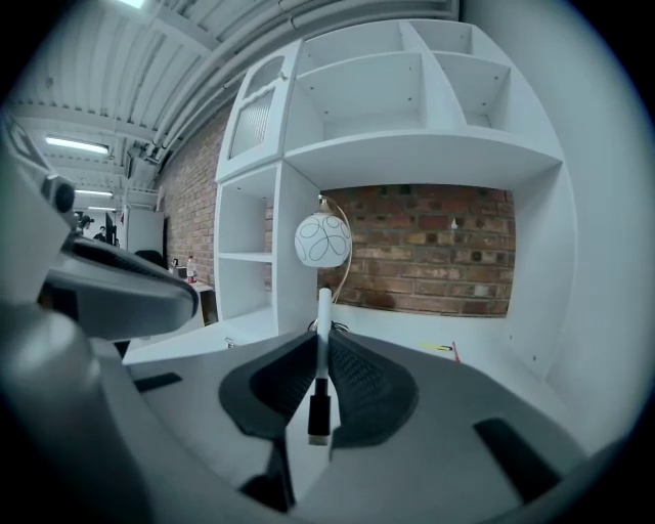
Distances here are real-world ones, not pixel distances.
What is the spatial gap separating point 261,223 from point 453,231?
0.745 metres

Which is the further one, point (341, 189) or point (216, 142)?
point (216, 142)

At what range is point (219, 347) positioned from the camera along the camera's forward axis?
342mm

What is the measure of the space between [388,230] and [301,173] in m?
0.353

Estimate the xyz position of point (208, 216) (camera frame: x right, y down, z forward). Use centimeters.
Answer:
(-92.9, -31.0, 102.5)

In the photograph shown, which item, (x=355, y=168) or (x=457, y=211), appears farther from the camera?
(x=457, y=211)

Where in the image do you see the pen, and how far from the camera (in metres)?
[323,337], 0.108 metres

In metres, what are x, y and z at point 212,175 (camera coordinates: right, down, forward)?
(-0.930, -0.655, 1.008)

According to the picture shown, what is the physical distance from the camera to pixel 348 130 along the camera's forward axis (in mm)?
505

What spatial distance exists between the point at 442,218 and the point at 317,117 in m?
0.600

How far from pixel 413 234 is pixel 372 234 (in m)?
0.151

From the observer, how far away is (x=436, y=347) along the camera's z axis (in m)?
0.362

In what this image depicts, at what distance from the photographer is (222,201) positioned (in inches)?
17.86

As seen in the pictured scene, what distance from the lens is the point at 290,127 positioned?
35.0 centimetres

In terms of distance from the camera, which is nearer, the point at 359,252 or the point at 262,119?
the point at 262,119

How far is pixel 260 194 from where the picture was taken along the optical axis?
1.829 ft

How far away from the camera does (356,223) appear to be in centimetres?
58.0

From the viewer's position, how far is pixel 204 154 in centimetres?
110.3
